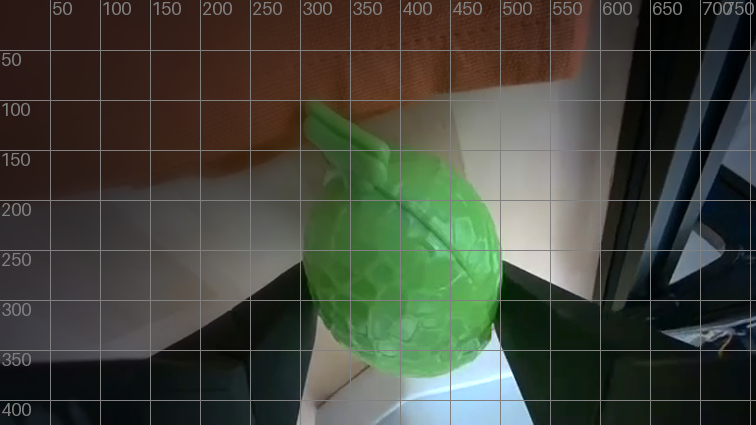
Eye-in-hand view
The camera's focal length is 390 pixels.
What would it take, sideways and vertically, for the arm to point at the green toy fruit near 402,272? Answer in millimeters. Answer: left: 6 millimetres / up: 18 millimetres
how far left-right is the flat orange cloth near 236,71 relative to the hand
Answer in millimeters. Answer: left: 35 millimetres
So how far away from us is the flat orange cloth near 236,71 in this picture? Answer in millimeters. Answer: 68 millimetres
